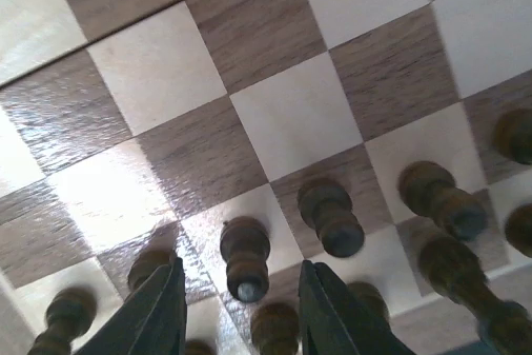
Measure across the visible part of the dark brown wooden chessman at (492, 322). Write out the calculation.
Actual size ≈ 1.2 cm
Edges: (479, 335), (514, 302)
Size in pixels = √((514 − 479)² + (335 − 302)²) = 48 px
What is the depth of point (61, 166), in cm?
12.4
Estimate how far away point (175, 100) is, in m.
0.12
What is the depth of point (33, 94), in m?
0.12
